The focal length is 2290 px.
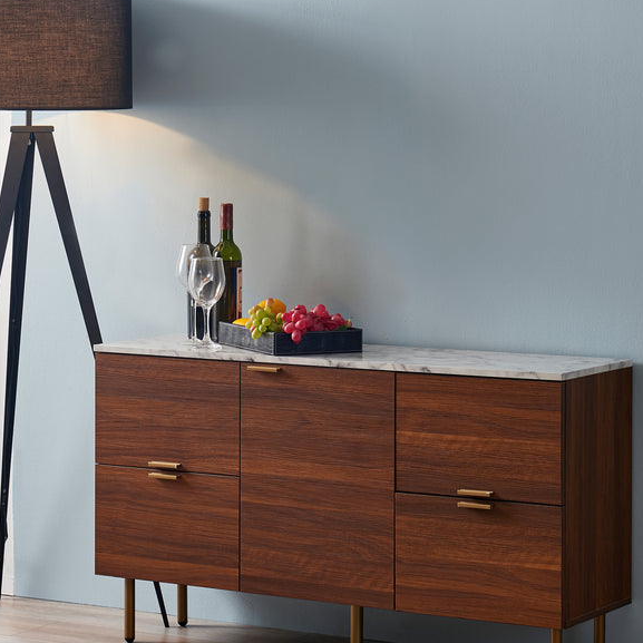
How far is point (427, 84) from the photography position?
5.84 m

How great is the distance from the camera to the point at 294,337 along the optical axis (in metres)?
5.53

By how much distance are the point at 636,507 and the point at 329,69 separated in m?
1.44

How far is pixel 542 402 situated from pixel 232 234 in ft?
4.43

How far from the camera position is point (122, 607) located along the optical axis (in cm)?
663

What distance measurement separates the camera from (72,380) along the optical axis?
673 centimetres

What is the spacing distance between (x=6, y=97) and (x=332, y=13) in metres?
0.88

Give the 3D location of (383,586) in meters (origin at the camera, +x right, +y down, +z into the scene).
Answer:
(0.15, 0.62, 5.37)

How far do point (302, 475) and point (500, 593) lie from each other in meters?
0.62

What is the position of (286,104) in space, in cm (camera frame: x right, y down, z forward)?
(-9, -58, 615)

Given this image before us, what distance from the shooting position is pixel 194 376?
5.70 metres

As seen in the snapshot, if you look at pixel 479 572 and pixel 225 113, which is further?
pixel 225 113

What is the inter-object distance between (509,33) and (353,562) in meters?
1.36

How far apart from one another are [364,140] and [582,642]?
4.64 ft

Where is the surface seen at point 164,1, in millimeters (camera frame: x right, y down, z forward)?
(-438, -891, 6388)

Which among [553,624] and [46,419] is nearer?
[553,624]

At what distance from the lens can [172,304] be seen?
21.3ft

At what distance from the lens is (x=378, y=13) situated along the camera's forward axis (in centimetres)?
592

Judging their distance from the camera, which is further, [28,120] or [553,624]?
[28,120]

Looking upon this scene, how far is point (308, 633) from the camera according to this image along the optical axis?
620 centimetres

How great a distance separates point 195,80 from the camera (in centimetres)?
634
